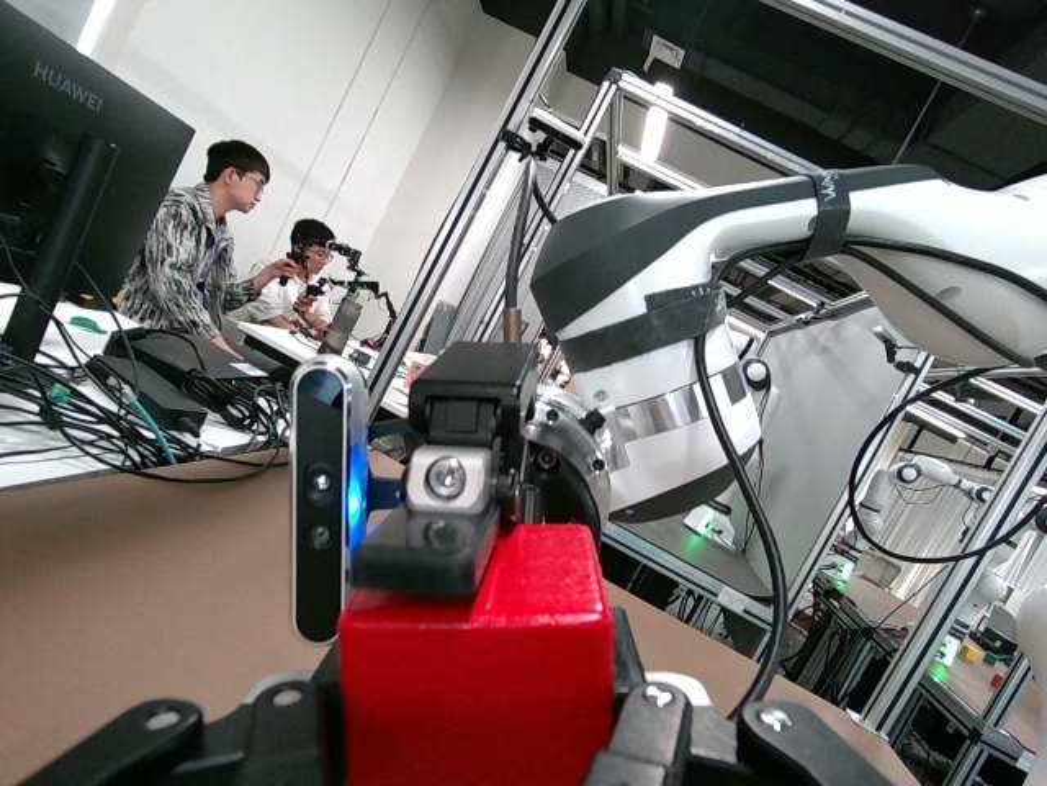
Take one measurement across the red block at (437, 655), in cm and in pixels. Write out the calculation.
Real size ~ 4.6 cm
Endpoints: (341, 655), (612, 655)
Apparent size = 612 - 341 = 271 px
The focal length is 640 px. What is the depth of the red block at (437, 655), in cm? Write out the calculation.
Distance = focal length * real size / apparent size = 640 * 4.6 / 271 = 10.9 cm
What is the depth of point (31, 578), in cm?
49.8
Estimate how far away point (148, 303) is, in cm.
213.0
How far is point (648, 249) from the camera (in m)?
0.366
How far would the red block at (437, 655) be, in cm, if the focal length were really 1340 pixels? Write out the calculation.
Distance = focal length * real size / apparent size = 1340 * 4.6 / 271 = 22.7 cm
